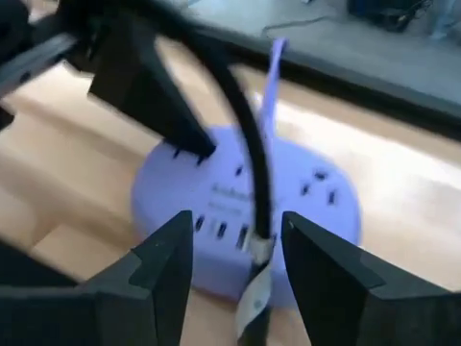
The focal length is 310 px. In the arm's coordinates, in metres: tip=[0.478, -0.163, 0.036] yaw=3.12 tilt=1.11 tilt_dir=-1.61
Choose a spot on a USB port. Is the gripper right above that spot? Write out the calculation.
USB port: pixel (223, 225)
Where the gripper would land: (234, 254)
Error right in the picture ≈ -0.004 m
Error up in the picture ≈ 0.013 m
Picture right, in the arm's axes = (cos(yaw), sin(yaw)) = (cos(3.12), sin(3.12)) = (-1.000, 0.022)
Picture up, in the arm's axes = (-sin(yaw), cos(yaw)) = (-0.022, -1.000)
Move = error right * picture right + error up * picture up = -0.004 * (-1.000, 0.022) + 0.013 * (-0.022, -1.000) = (0.004, -0.013) m
New position = tip + move = (0.478, -0.163) + (0.004, -0.013) = (0.482, -0.176) m
Length of the move = sqrt(0.004^2 + (-0.013)^2) = 0.014 m
Lined up (within 0.02 m)? 0.014 < 0.02, so yes
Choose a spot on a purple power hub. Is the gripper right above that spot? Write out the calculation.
Purple power hub: pixel (180, 183)
Where the gripper would land: (234, 254)
Error right in the picture ≈ -0.025 m
Error up in the picture ≈ 0.035 m
Picture right, in the arm's axes = (cos(yaw), sin(yaw)) = (cos(3.12), sin(3.12)) = (-1.000, 0.022)
Picture up, in the arm's axes = (-sin(yaw), cos(yaw)) = (-0.022, -1.000)
Move = error right * picture right + error up * picture up = -0.025 * (-1.000, 0.022) + 0.035 * (-0.022, -1.000) = (0.024, -0.036) m
New position = tip + move = (0.478, -0.163) + (0.024, -0.036) = (0.502, -0.199) m
Length of the move = sqrt(0.024^2 + (-0.036)^2) = 0.043 m
Lined up (within 0.02 m)? 0.043 >= 0.02, so no
